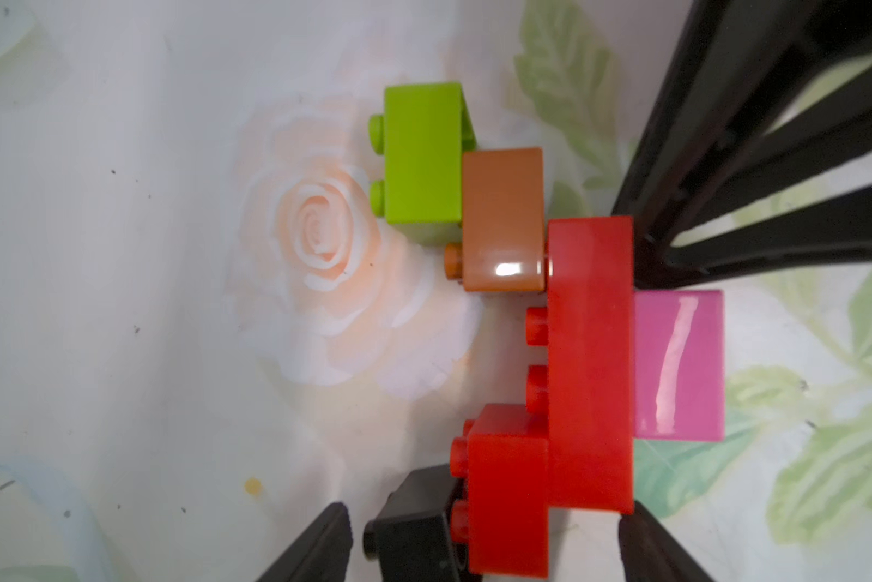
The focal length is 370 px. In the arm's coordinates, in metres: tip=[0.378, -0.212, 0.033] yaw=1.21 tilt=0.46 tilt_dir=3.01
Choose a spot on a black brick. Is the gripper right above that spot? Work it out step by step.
Black brick: at (423, 578)
Spot straight below the gripper: (488, 524)
Offset right in the image ~ -0.017 m
Offset up in the image ~ -0.014 m
Image right, in the arm's axes = (cos(yaw), sin(yaw)) = (cos(1.21), sin(1.21)) = (0.353, 0.936)
Image up, in the arm's axes = (-sin(yaw), cos(yaw)) = (-0.936, 0.353)
Move = offset right * image right + offset up * image up = -0.017 * (0.353, 0.936) + (-0.014) * (-0.936, 0.353) = (0.007, -0.021) m
New position = tip + move = (0.378, -0.212) + (0.007, -0.021) = (0.385, -0.233) m
Distance to move = sqrt(0.007**2 + (-0.021)**2) = 0.022 m
Lined up (within 0.02 m)? 0.022 >= 0.02, so no
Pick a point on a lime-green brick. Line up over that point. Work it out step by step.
Lime-green brick: at (423, 165)
Spot straight below the gripper: (488, 524)
Offset right in the image ~ -0.017 m
Offset up in the image ~ 0.089 m
Image right, in the arm's axes = (cos(yaw), sin(yaw)) = (cos(1.21), sin(1.21)) = (0.353, 0.936)
Image up, in the arm's axes = (-sin(yaw), cos(yaw)) = (-0.936, 0.353)
Move = offset right * image right + offset up * image up = -0.017 * (0.353, 0.936) + 0.089 * (-0.936, 0.353) = (-0.089, 0.016) m
New position = tip + move = (0.378, -0.212) + (-0.089, 0.016) = (0.289, -0.196) m
Distance to move = sqrt((-0.089)**2 + 0.016**2) = 0.090 m
Lined up already (within 0.02 m)? 0.090 >= 0.02, so no
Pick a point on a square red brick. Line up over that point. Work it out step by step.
Square red brick: at (507, 493)
Spot straight below the gripper: (488, 524)
Offset right in the image ~ 0.005 m
Offset up in the image ~ 0.009 m
Image right, in the arm's axes = (cos(yaw), sin(yaw)) = (cos(1.21), sin(1.21)) = (0.353, 0.936)
Image up, in the arm's axes = (-sin(yaw), cos(yaw)) = (-0.936, 0.353)
Move = offset right * image right + offset up * image up = 0.005 * (0.353, 0.936) + 0.009 * (-0.936, 0.353) = (-0.007, 0.008) m
New position = tip + move = (0.378, -0.212) + (-0.007, 0.008) = (0.371, -0.204) m
Distance to move = sqrt((-0.007)**2 + 0.008**2) = 0.011 m
Lined up already (within 0.02 m)? 0.011 < 0.02, so yes
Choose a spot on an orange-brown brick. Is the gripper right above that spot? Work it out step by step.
Orange-brown brick: at (502, 221)
Spot straight below the gripper: (488, 524)
Offset right in the image ~ 0.004 m
Offset up in the image ~ 0.073 m
Image right, in the arm's axes = (cos(yaw), sin(yaw)) = (cos(1.21), sin(1.21)) = (0.353, 0.936)
Image up, in the arm's axes = (-sin(yaw), cos(yaw)) = (-0.936, 0.353)
Move = offset right * image right + offset up * image up = 0.004 * (0.353, 0.936) + 0.073 * (-0.936, 0.353) = (-0.067, 0.030) m
New position = tip + move = (0.378, -0.212) + (-0.067, 0.030) = (0.311, -0.182) m
Distance to move = sqrt((-0.067)**2 + 0.030**2) = 0.073 m
Lined up (within 0.02 m)? 0.073 >= 0.02, so no
